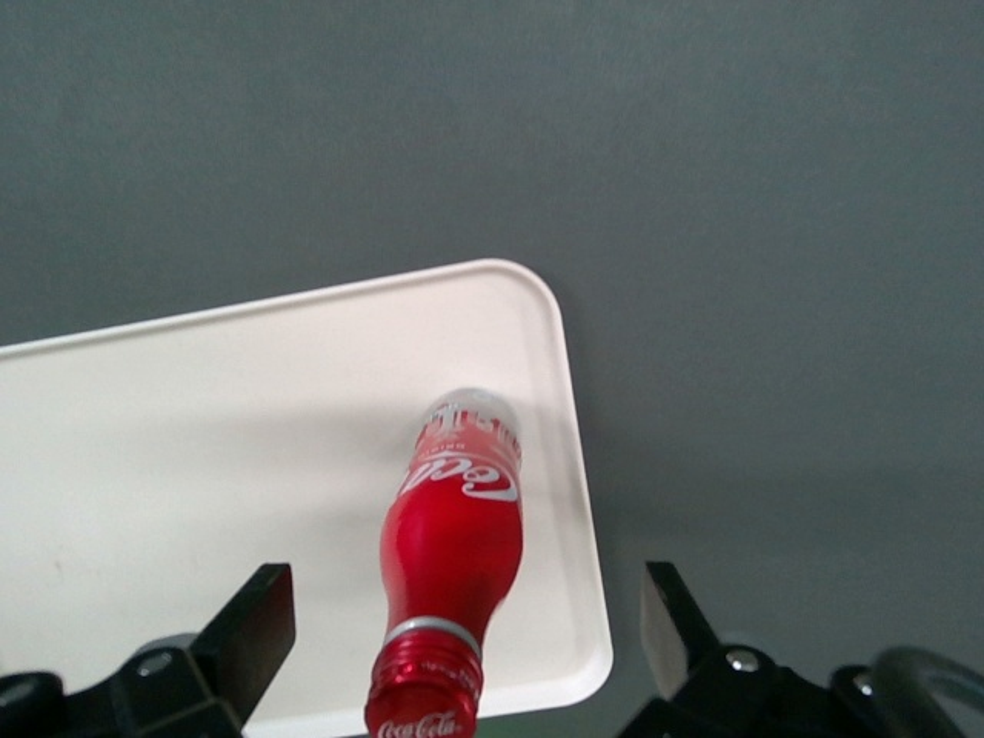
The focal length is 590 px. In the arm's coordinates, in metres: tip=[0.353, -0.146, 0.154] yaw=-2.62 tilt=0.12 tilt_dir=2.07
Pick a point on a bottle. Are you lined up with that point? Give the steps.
Bottle: pixel (452, 526)
Where the gripper would land: (467, 521)
Error right in the picture ≈ -0.004 m
Error up in the picture ≈ 0.000 m
Picture right, in the arm's axes = (cos(yaw), sin(yaw)) = (cos(-2.62), sin(-2.62)) = (-0.867, -0.498)
Picture up, in the arm's axes = (-sin(yaw), cos(yaw)) = (0.498, -0.867)
Move = error right * picture right + error up * picture up = -0.004 * (-0.867, -0.498) + 0.000 * (0.498, -0.867) = (0.003, 0.002) m
Target = tip + move = (0.353, -0.146) + (0.003, 0.002) = (0.356, -0.144) m
Length of the move = sqrt(0.003^2 + 0.002^2) = 0.004 m
Lined up (within 0.02 m)? 0.004 < 0.02, so yes
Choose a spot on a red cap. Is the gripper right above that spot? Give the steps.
Red cap: pixel (425, 691)
Where the gripper would land: (467, 521)
Error right in the picture ≈ -0.007 m
Error up in the picture ≈ -0.010 m
Picture right, in the arm's axes = (cos(yaw), sin(yaw)) = (cos(-2.62), sin(-2.62)) = (-0.867, -0.498)
Picture up, in the arm's axes = (-sin(yaw), cos(yaw)) = (0.498, -0.867)
Move = error right * picture right + error up * picture up = -0.007 * (-0.867, -0.498) + (-0.010) * (0.498, -0.867) = (0.001, 0.012) m
Target = tip + move = (0.353, -0.146) + (0.001, 0.012) = (0.354, -0.134) m
Length of the move = sqrt(0.001^2 + 0.012^2) = 0.012 m
Lined up (within 0.02 m)? 0.012 < 0.02, so yes
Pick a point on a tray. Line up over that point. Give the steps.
Tray: pixel (182, 452)
Where the gripper would land: (467, 521)
Error right in the picture ≈ -0.160 m
Error up in the picture ≈ -0.025 m, ignoring height (the point only appears above the landing spot because of the viewpoint)
Picture right, in the arm's axes = (cos(yaw), sin(yaw)) = (cos(-2.62), sin(-2.62)) = (-0.867, -0.498)
Picture up, in the arm's axes = (-sin(yaw), cos(yaw)) = (0.498, -0.867)
Move = error right * picture right + error up * picture up = -0.160 * (-0.867, -0.498) + (-0.025) * (0.498, -0.867) = (0.126, 0.101) m
Target = tip + move = (0.353, -0.146) + (0.126, 0.101) = (0.479, -0.045) m
Length of the move = sqrt(0.126^2 + 0.101^2) = 0.161 m
Lined up before moving (within 0.02 m)? 0.161 >= 0.02, so no
